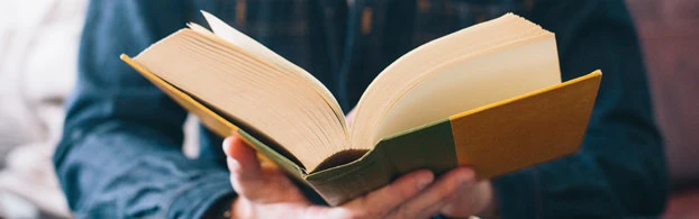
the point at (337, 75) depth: 87.0 cm
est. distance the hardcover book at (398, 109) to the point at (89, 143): 32.1 cm
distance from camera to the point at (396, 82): 58.9 cm
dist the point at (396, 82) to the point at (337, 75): 28.3 cm
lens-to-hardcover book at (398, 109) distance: 60.4 cm
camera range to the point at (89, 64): 85.3 cm
